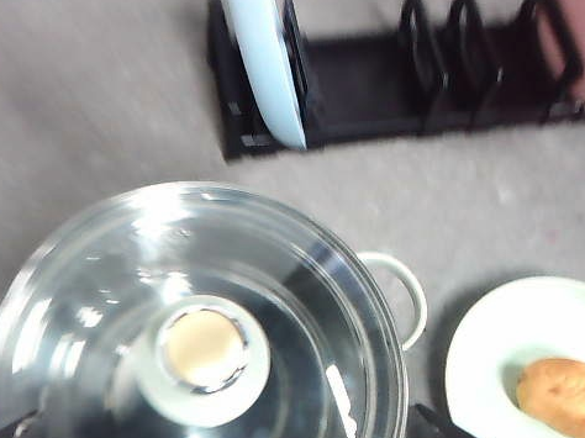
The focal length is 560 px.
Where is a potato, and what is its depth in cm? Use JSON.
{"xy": [563, 392], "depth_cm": 43.4}
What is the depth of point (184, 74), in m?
0.56
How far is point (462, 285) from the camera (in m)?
0.51
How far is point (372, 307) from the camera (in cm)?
35.1
